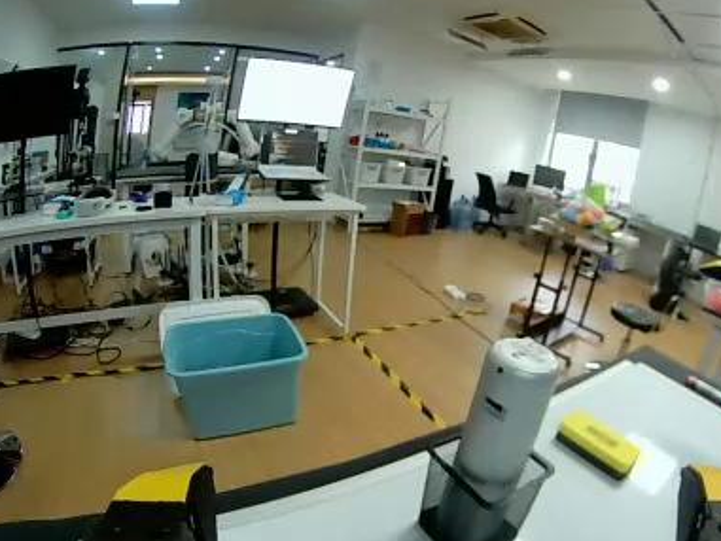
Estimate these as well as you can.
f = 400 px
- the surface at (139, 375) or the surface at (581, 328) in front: the surface at (139, 375)
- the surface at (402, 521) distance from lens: 0.3 m
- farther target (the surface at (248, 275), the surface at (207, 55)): the surface at (207, 55)
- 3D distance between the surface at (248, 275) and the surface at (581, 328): 2.5 m
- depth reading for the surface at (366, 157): 4.7 m
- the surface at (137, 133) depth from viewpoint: 4.7 m
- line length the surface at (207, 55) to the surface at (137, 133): 1.4 m
